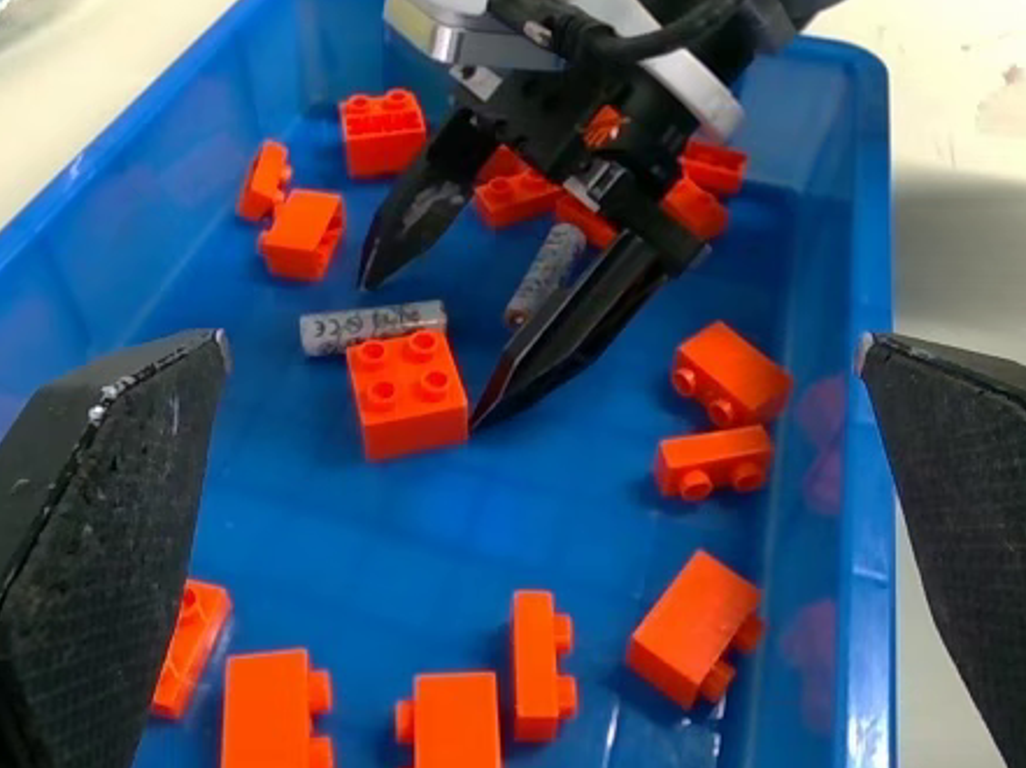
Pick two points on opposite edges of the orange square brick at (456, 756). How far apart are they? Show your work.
Actual span ≈ 1.8 cm
Edges: (415, 756), (499, 756)
Span in pixels = 499 - 415 = 84 px
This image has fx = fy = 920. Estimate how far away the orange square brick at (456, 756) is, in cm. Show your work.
Depth = focal length * actual span / span in pixels = 920 * 1.8 / 84 = 19.7 cm
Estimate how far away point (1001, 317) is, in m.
0.32
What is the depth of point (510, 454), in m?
0.27
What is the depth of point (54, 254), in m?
0.26
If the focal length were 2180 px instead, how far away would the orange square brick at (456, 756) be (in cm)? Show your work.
Depth = focal length * actual span / span in pixels = 2180 * 1.8 / 84 = 46.7 cm
